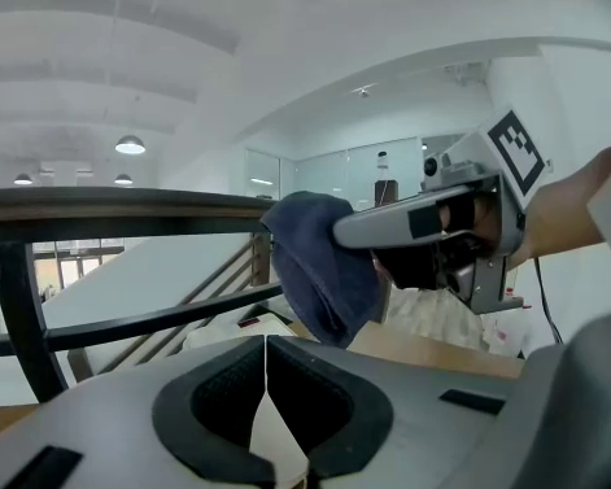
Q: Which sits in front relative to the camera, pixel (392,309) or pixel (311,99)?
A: Of pixel (392,309) and pixel (311,99), the lower depth value goes to pixel (311,99).
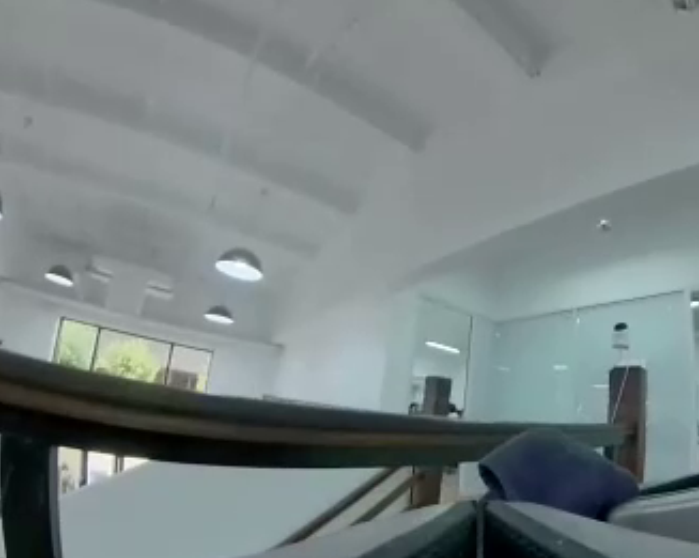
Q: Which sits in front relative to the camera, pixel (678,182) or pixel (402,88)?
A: Of pixel (678,182) and pixel (402,88), the lower depth value goes to pixel (678,182).
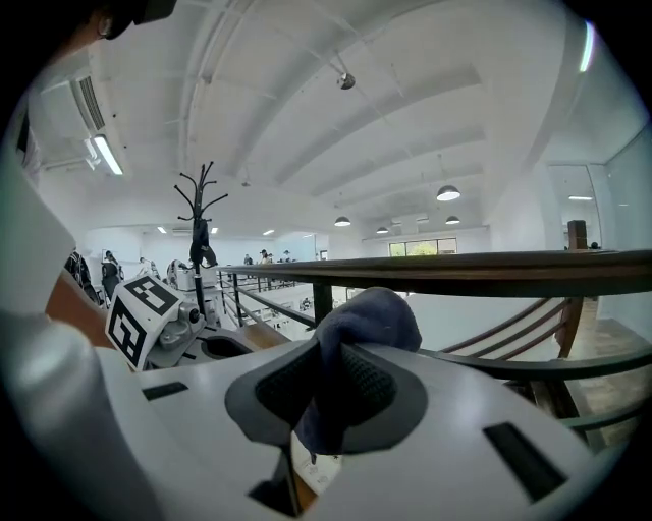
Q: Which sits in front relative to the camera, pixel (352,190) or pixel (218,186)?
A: Of pixel (352,190) and pixel (218,186), the lower depth value goes to pixel (218,186).
